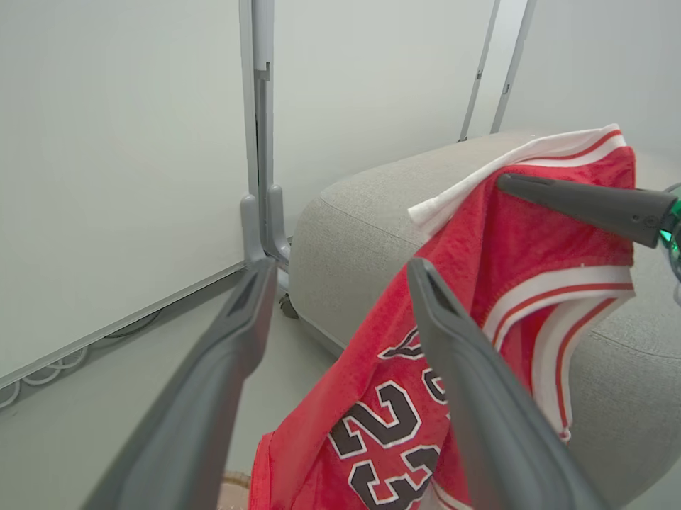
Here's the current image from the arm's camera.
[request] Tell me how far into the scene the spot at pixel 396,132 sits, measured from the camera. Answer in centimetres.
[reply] ~111.1 cm
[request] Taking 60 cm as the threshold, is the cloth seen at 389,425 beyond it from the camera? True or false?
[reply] false
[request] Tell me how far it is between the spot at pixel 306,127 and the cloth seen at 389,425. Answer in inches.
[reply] ~28.3 in
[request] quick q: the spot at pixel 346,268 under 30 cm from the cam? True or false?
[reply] false
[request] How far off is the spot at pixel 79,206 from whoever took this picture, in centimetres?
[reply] ~52.2 cm
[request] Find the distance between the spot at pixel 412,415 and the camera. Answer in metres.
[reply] ~0.237 m
